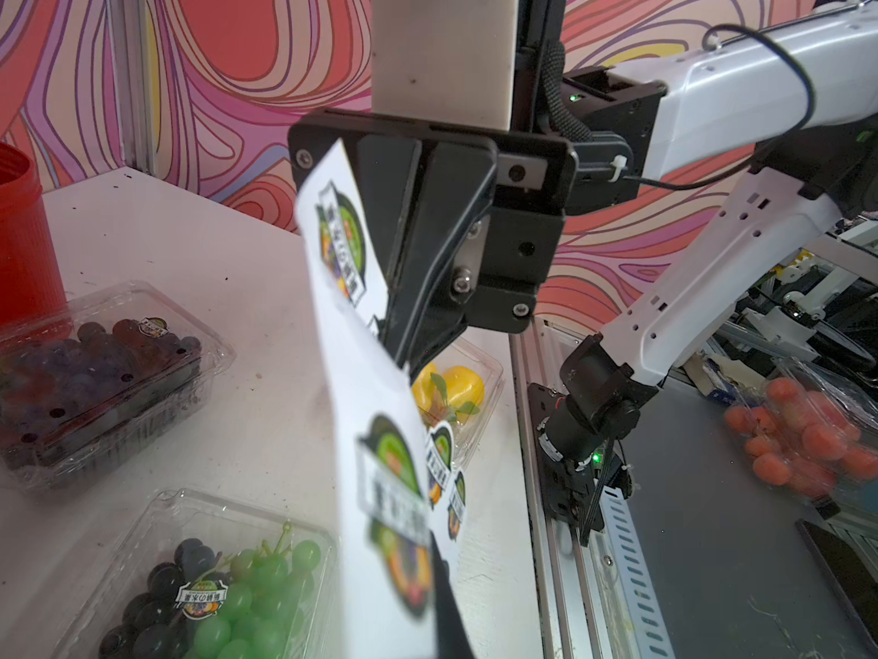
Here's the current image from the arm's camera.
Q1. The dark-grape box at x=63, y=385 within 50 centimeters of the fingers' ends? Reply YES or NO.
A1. YES

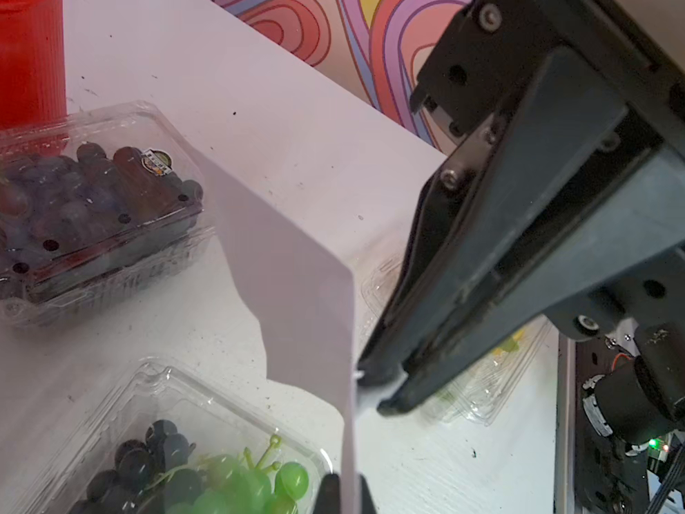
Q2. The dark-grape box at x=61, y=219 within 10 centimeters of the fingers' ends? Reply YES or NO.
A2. NO

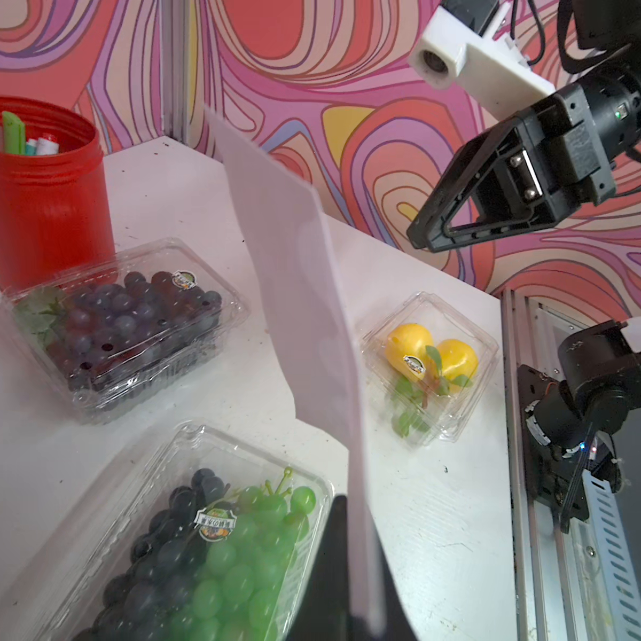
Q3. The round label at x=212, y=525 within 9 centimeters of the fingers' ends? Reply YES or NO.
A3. NO

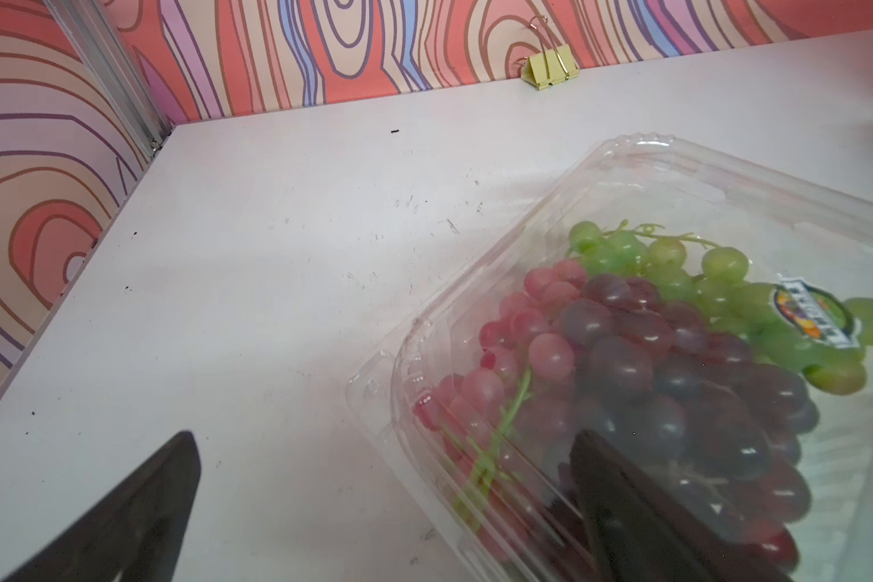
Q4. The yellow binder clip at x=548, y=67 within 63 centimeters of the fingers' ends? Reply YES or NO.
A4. YES

